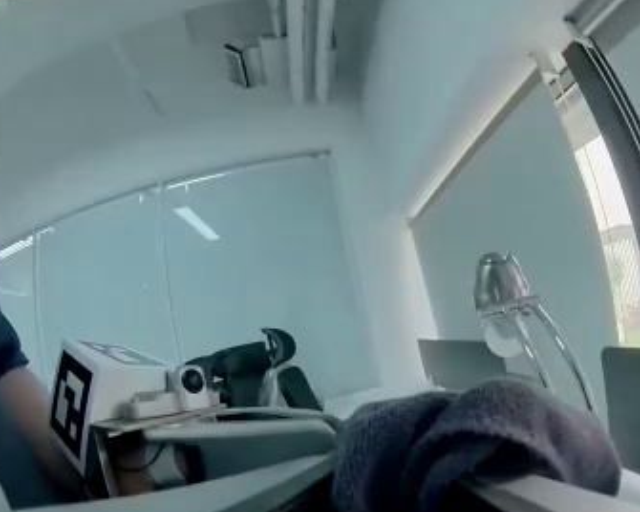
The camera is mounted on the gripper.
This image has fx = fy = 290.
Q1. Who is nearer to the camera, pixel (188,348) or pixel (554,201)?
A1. pixel (554,201)

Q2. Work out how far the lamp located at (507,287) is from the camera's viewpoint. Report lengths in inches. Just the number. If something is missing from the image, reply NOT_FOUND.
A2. 8.6

